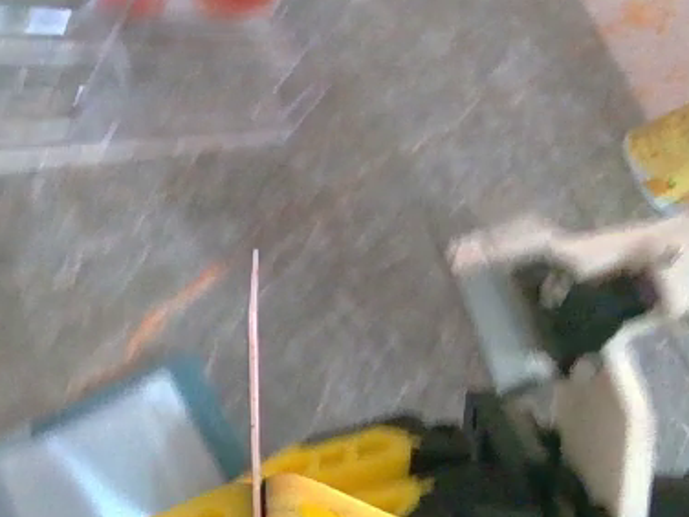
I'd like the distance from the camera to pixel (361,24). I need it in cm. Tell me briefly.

The z-distance from the camera to pixel (361,24) is 40.0 cm.

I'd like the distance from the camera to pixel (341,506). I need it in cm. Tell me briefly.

The z-distance from the camera to pixel (341,506) is 8.2 cm.

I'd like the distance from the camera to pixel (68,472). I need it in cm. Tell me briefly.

The z-distance from the camera to pixel (68,472) is 19.5 cm.

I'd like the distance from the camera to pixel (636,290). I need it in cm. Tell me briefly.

The z-distance from the camera to pixel (636,290) is 15.7 cm.

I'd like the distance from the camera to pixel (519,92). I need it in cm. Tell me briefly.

The z-distance from the camera to pixel (519,92) is 50.7 cm.

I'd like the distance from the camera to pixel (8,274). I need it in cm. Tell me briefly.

The z-distance from the camera to pixel (8,274) is 20.5 cm.

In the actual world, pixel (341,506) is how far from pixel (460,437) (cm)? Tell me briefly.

The estimated distance from pixel (460,437) to pixel (341,506) is 13.3 cm.

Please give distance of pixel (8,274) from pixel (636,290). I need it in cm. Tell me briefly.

The segment joining pixel (8,274) and pixel (636,290) has a length of 16.7 cm.

